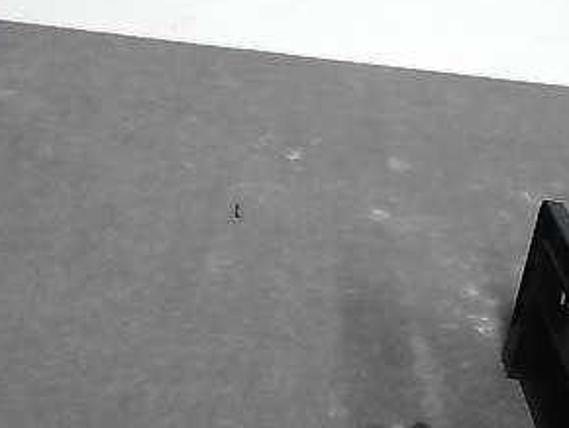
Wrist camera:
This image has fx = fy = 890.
Q1. Could you estimate how far the spot at (173, 425) is from the camera? Tell me briefly.
A1. About 0.32 m.

Q2. Could you estimate how far the spot at (534, 193) is from the camera? Tell me briefly.
A2. About 0.53 m.

Q3. Could you estimate how far the spot at (436, 185) is from the camera? Tell me briefly.
A3. About 0.53 m.

